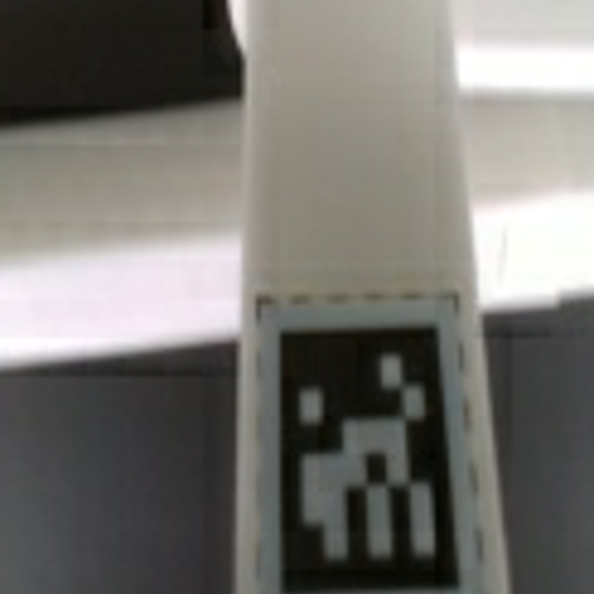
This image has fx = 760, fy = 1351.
Report the point-to-point distance between the spot at pixel [557, 99] and the spot at pixel [26, 335]. Answer in metres. Leave out the unit.
0.138
closer to camera: the spot at pixel [50, 243] or the spot at pixel [161, 567]?
spot at pixel [50, 243]
distance from camera to the spot at pixel [557, 99]? Answer in metres. Leave out the unit.
0.187
How far from the spot at pixel [41, 103] is the spot at pixel [50, 243]? Answer in metres. Leave out the unit.
0.026
What's the range from the camera to the spot at pixel [26, 335]? Answer in metres. Leave out the unit.
0.199
Estimate the distance between the camera and the spot at pixel [26, 185]. Answer in metres. Leave out the unit.
0.203
